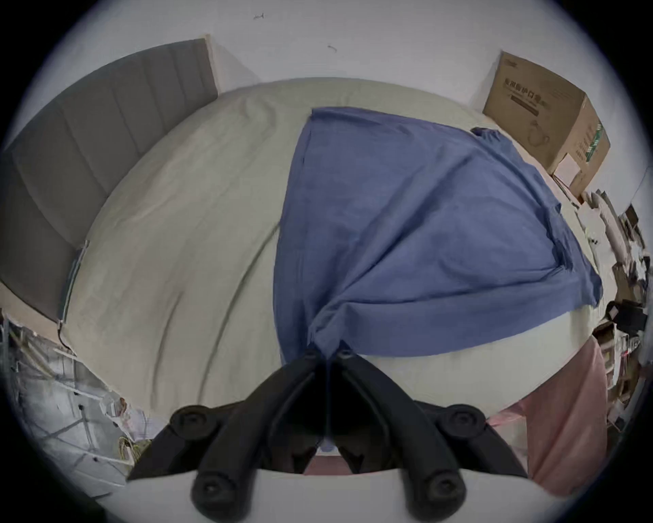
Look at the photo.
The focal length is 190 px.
> Camera-to-surface at (160, 223) range, in inches? Digits only.
7.4
> Need the camera-distance difference: the surface at (354, 176) minus the surface at (269, 281). (Unit: inches) Digits only.
2.4
> What's the distance to the surface at (185, 263) from the camera position, in inches? Digits only.
6.3
> Less than 2in from the camera: is that where the surface at (320, 301) is? Reply YES or NO.
NO.
> What distance is the surface at (429, 341) from the camera at, in inches? Digits only.
5.0
> Let me check the distance from the surface at (320, 301) to the surface at (269, 281). (Unit: inches) Digits only.
1.8
> For this image, determine the depth of the surface at (313, 284). (Unit: inches) Digits only.
5.8
